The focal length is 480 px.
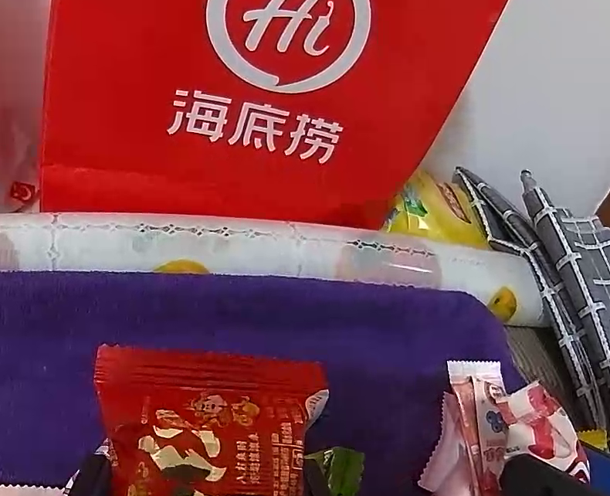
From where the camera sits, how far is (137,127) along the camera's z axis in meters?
0.234

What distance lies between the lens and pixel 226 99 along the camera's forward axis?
24.1 centimetres

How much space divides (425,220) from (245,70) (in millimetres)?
187

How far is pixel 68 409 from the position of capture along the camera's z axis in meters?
0.169

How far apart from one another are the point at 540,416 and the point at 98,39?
24.9 centimetres

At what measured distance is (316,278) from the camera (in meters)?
0.255

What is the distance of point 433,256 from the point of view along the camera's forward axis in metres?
0.307

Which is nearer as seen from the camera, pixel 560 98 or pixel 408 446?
pixel 408 446

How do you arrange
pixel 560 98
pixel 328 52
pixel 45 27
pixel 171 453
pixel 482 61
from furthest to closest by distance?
pixel 560 98 → pixel 482 61 → pixel 45 27 → pixel 328 52 → pixel 171 453

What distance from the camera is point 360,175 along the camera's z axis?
295 mm

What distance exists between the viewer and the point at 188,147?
250mm

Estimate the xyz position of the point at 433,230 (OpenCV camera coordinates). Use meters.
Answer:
(0.099, -0.016, 0.358)

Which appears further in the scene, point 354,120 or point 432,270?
point 432,270

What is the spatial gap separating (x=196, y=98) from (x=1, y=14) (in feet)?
0.522

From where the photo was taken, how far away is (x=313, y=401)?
107mm

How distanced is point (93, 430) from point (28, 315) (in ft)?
0.196

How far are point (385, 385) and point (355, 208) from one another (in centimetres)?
11.5

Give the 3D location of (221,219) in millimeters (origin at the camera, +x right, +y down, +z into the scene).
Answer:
(-42, -15, 242)

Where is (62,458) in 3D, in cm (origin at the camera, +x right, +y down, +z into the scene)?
(-9.2, 7.9, 15.1)

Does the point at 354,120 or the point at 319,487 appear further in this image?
the point at 354,120

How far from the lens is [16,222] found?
186 mm

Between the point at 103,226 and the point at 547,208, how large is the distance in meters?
0.338

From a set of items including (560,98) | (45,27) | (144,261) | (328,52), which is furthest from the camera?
(560,98)
